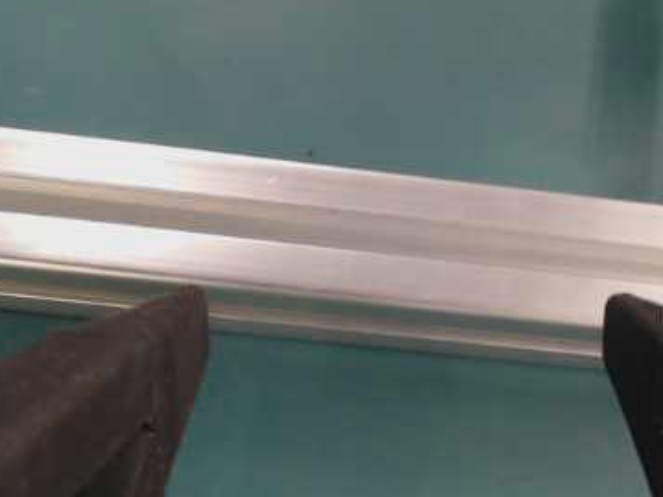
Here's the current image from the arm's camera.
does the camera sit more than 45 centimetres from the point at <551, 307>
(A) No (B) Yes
A
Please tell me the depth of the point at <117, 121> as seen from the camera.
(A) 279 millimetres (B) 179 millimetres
A
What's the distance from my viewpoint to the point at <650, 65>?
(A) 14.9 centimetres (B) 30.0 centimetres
B
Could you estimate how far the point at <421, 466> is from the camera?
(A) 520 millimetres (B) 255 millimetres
B
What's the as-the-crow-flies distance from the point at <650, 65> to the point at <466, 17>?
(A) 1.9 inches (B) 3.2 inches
A
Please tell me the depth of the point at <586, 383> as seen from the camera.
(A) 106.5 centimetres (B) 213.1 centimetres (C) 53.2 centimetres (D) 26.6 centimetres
D
